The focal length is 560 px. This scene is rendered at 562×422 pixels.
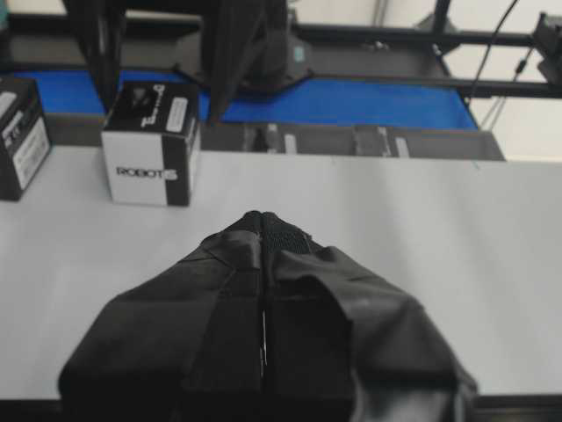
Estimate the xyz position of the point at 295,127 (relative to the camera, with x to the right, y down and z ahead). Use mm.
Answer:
(24, -77, 547)

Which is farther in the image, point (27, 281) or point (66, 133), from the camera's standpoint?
point (66, 133)

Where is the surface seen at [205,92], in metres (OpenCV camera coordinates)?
(-0.087, -0.150, 0.735)

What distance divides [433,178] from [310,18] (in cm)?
134.4

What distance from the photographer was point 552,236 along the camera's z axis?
1.210 ft

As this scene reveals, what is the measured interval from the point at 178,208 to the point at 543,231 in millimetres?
243

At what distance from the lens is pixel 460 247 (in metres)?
0.356

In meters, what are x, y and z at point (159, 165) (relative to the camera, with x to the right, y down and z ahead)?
(-0.068, -0.025, 0.340)

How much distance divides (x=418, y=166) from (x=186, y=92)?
0.181 m

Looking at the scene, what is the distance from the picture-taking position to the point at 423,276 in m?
0.334

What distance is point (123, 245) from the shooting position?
339mm

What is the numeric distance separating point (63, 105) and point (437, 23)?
2.069ft

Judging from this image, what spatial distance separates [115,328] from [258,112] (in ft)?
2.188

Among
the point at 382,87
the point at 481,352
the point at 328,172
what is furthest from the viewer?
the point at 382,87

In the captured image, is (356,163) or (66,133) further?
(66,133)

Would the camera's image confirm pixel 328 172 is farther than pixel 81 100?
No

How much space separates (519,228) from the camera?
37.3 cm

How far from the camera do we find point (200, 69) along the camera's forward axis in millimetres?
767

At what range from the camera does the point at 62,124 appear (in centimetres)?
59.2

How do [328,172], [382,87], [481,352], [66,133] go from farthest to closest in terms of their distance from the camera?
[382,87] → [66,133] → [328,172] → [481,352]

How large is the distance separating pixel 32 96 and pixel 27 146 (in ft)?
0.107

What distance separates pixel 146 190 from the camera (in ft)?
1.170

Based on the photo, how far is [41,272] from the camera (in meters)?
0.318
